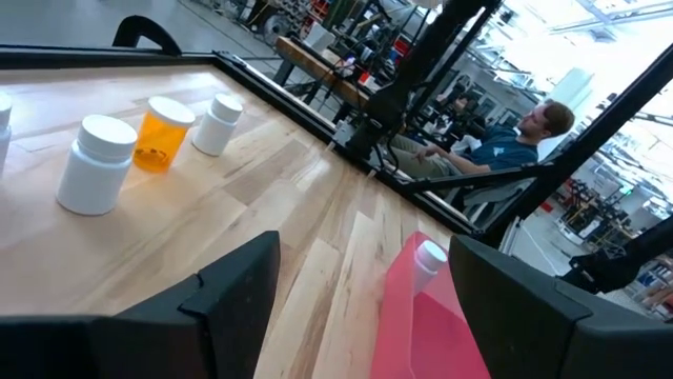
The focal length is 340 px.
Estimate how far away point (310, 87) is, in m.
2.22
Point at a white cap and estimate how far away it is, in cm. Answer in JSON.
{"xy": [171, 111], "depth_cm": 33.2}
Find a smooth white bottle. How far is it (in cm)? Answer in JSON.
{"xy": [431, 256], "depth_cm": 40.9}
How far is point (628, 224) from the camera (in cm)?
379.2
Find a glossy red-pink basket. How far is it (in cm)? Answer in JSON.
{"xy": [426, 345], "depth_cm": 38.2}
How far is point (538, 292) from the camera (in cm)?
6.9
